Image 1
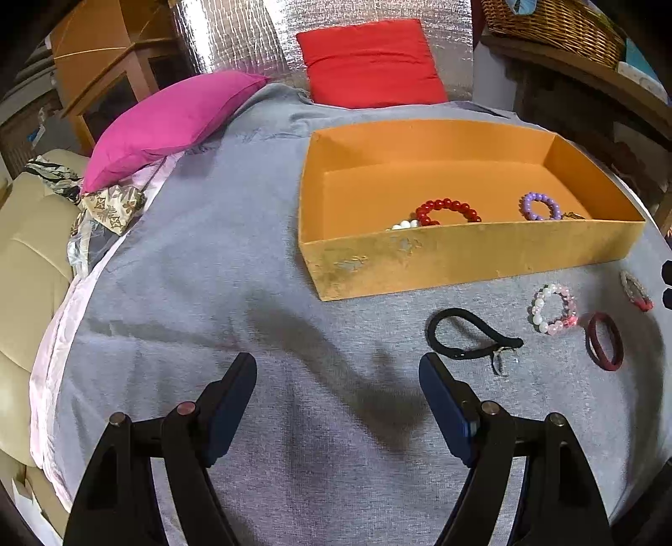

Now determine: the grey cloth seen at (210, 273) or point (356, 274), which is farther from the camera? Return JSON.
{"value": "grey cloth seen at (210, 273)"}

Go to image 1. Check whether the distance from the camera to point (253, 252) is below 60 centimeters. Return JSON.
{"value": true}

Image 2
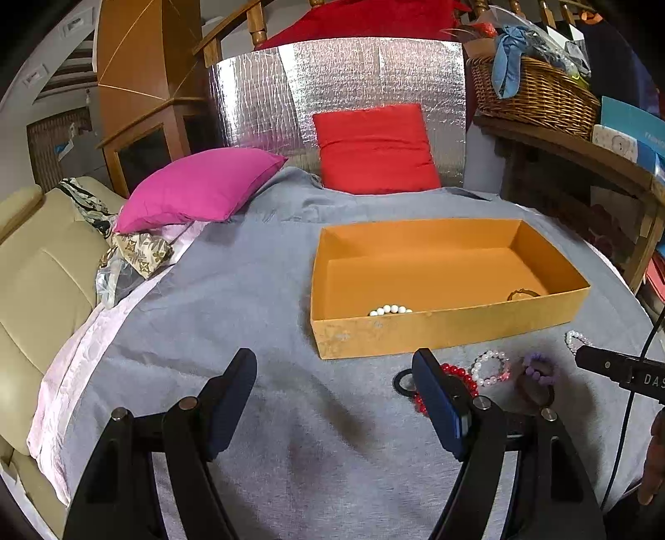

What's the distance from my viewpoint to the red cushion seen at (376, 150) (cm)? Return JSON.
{"value_cm": 75.8}

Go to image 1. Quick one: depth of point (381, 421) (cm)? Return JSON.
{"value_cm": 13.8}

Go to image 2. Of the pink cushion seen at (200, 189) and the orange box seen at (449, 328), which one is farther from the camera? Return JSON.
{"value": "pink cushion"}

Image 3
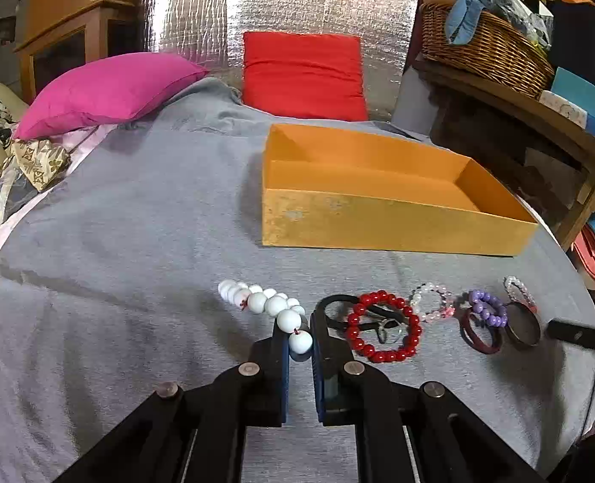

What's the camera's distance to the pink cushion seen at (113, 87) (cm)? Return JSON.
{"value_cm": 30.4}

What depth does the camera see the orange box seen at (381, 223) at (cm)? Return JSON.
{"value_cm": 23.3}

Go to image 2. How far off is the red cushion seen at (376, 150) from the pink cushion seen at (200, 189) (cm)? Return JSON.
{"value_cm": 58.5}

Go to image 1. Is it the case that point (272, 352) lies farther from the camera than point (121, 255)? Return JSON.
{"value": false}

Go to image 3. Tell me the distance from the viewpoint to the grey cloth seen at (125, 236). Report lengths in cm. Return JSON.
{"value_cm": 24.1}

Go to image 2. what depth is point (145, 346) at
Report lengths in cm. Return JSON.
{"value_cm": 30.5}

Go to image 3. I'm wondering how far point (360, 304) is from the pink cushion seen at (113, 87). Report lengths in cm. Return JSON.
{"value_cm": 49.0}

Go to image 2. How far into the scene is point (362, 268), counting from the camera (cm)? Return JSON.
{"value_cm": 39.0}

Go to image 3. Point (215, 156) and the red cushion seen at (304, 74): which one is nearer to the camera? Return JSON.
{"value": "point (215, 156)"}

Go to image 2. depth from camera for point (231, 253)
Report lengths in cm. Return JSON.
{"value_cm": 49.3}

